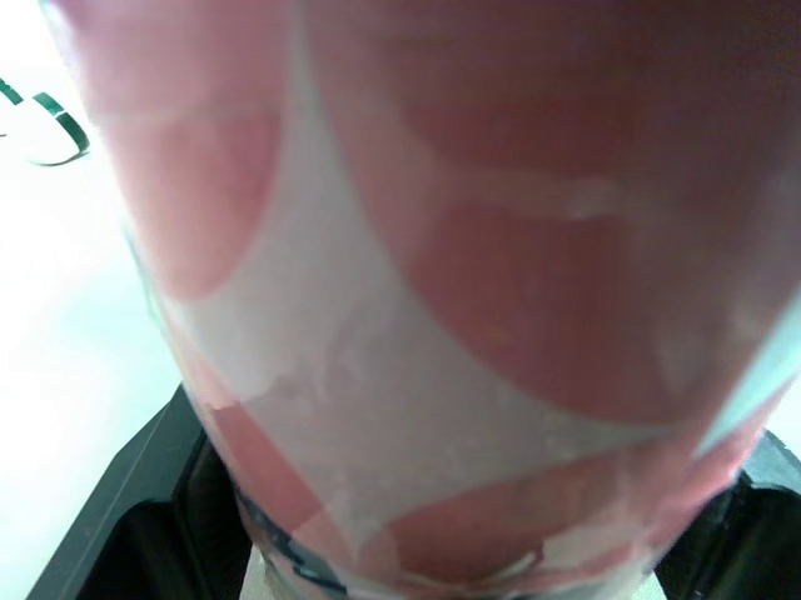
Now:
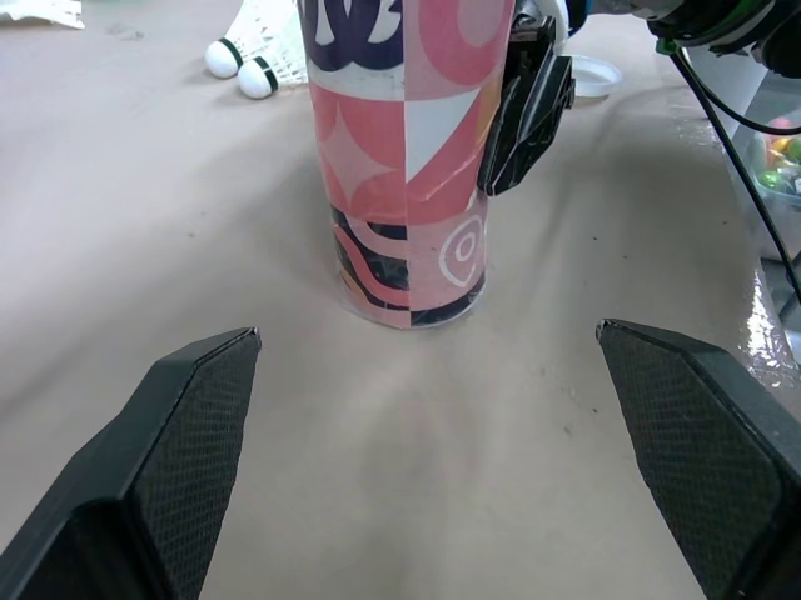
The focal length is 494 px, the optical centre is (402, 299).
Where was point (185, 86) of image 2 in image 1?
out of view
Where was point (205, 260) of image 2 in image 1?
out of view
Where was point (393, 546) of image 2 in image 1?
out of view
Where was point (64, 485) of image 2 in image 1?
on the gripper
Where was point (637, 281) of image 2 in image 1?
out of view
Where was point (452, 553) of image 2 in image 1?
out of view
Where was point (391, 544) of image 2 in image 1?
out of view
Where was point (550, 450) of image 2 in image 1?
out of view
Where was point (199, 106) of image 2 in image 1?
out of view
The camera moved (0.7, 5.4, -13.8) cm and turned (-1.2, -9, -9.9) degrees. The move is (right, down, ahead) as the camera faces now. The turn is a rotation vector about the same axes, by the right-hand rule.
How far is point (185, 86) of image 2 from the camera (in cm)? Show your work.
In image 1: out of view, so can't triangulate
Estimated depth ≈ 36.3 cm
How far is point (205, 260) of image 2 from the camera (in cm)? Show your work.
In image 1: out of view, so can't triangulate
Estimated depth ≈ 22.5 cm
